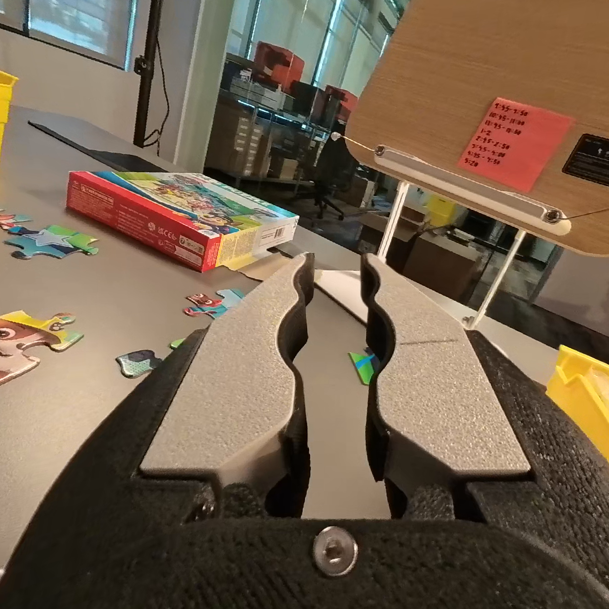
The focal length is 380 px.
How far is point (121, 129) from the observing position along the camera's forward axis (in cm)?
336.4

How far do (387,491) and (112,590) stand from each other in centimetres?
18.9

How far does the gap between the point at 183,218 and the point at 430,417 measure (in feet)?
1.224

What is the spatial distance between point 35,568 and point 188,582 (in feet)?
0.078

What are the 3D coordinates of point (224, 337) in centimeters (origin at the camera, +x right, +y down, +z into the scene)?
(-1.9, 0.8, 9.6)

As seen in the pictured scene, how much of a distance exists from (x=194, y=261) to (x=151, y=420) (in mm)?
326

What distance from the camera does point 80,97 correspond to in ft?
9.841

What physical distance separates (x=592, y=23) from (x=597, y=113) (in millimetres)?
90

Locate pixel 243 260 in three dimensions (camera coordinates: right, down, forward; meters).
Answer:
(-0.068, -0.054, 0.448)

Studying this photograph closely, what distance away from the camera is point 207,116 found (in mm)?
3535

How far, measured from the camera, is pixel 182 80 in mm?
3205

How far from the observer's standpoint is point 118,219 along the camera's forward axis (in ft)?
1.340

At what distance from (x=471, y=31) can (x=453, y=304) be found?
341 millimetres

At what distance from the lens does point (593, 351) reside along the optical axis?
2795 mm

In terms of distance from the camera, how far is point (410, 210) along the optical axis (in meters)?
3.113

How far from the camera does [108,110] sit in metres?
3.212

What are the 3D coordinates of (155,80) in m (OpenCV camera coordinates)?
(-1.268, -1.961, 3.334)

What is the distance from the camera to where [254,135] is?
382.5cm
